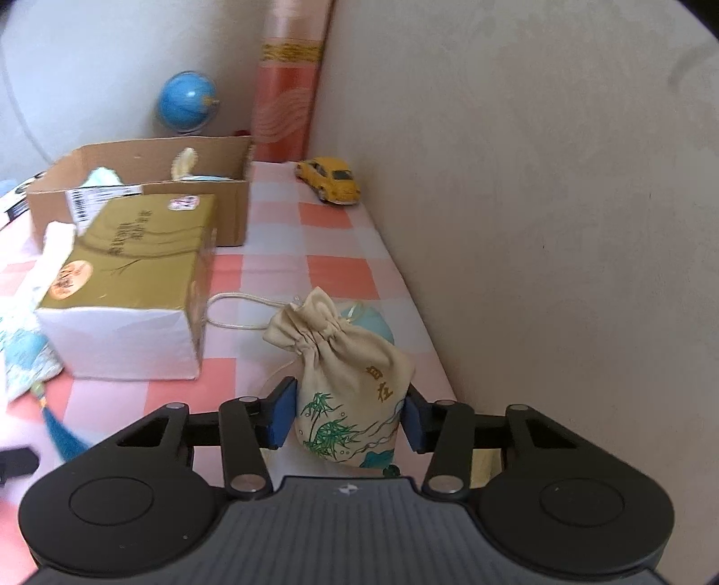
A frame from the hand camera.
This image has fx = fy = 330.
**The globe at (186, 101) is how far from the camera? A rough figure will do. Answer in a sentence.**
That's 32 inches.

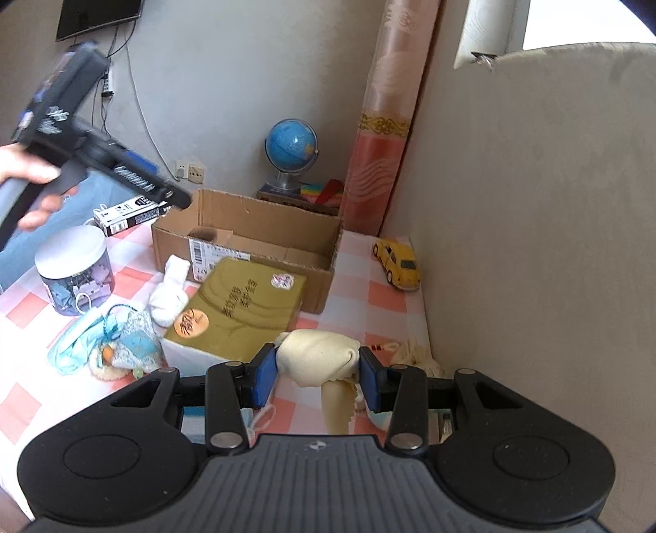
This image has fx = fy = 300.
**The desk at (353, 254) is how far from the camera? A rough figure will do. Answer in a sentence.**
That's 19 inches.

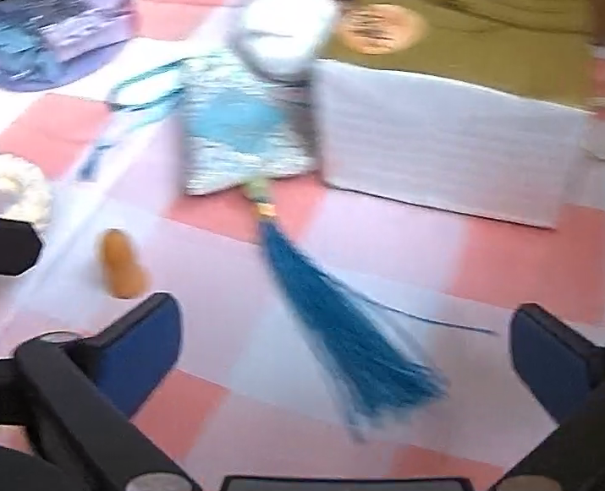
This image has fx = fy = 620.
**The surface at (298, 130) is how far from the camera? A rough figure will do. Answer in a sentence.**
That's 10 inches.

